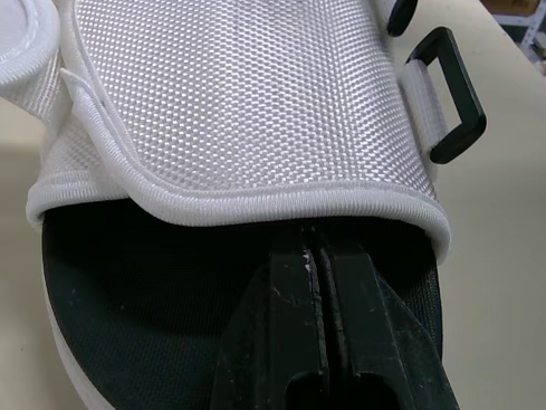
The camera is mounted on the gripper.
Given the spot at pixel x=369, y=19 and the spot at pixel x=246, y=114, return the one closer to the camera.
spot at pixel x=246, y=114
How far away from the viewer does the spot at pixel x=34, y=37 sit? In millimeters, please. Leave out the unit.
104
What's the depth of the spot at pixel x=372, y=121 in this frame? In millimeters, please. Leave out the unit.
98
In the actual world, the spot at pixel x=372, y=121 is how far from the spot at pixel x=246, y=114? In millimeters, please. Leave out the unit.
28
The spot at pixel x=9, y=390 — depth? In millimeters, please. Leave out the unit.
94
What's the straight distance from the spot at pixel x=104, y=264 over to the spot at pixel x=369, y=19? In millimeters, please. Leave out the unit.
93
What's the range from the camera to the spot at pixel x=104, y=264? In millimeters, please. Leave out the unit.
102
